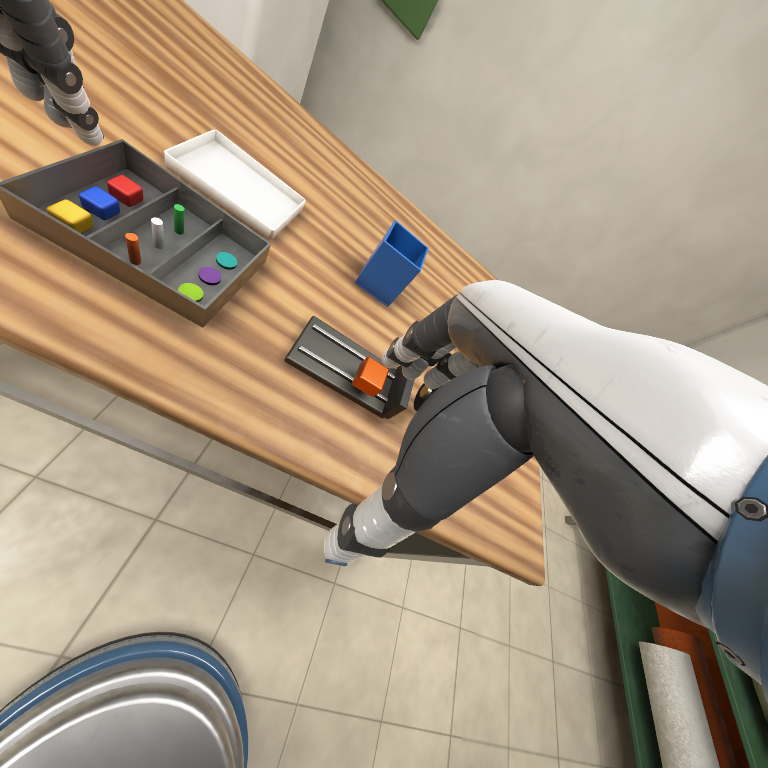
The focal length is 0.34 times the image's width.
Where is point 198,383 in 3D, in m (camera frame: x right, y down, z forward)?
(-0.275, -0.001, 0.436)

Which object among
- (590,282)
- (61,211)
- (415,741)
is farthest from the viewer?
(590,282)

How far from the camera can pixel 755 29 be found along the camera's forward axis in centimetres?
142.8

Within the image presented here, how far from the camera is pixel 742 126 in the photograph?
1.667 m

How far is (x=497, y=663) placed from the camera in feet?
4.580

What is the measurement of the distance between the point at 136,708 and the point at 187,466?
494 mm

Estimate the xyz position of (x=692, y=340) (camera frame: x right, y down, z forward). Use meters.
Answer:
(2.823, -0.398, 2.693)

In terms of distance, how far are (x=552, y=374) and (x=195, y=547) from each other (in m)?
1.256

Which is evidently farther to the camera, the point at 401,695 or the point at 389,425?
the point at 401,695

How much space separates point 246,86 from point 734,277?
132.08 inches

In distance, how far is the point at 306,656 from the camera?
1.027 m

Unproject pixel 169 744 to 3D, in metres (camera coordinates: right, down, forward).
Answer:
(-0.446, 0.750, 0.612)

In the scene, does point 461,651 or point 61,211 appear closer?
point 61,211

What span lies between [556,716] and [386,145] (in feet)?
11.724

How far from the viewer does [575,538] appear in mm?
2094

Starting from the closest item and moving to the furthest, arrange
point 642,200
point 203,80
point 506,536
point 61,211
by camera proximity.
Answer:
point 61,211 → point 506,536 → point 203,80 → point 642,200

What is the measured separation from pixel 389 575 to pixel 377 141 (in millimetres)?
2772

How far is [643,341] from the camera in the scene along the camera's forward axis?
74 mm

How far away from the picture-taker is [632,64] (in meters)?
1.603

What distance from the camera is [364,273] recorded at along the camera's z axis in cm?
67.6

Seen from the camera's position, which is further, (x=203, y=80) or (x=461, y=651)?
(x=461, y=651)

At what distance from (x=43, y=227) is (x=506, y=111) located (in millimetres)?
2456

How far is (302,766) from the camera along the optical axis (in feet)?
2.998
